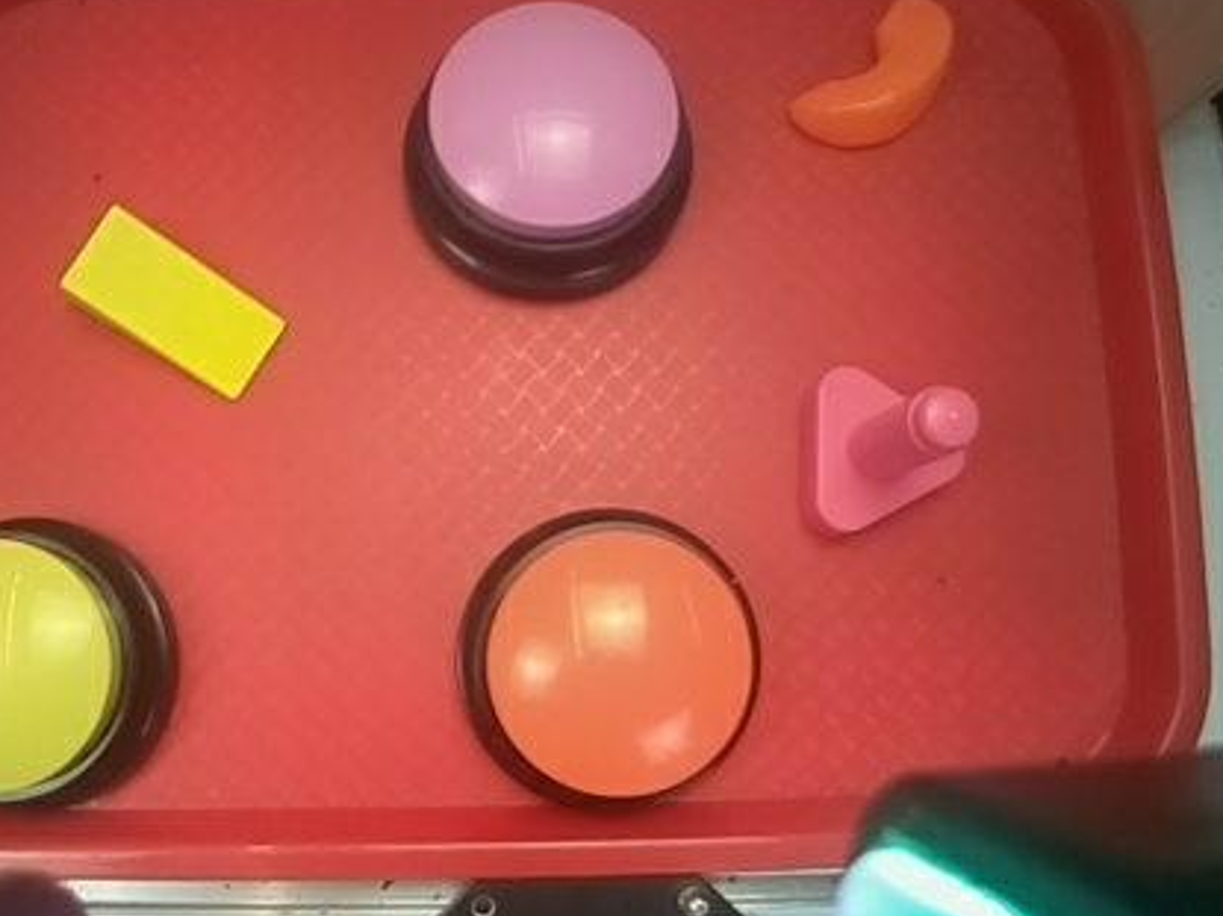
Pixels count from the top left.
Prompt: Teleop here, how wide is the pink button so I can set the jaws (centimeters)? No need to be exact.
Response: ~7 centimeters

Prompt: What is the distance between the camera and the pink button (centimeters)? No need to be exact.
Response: ~27 centimeters

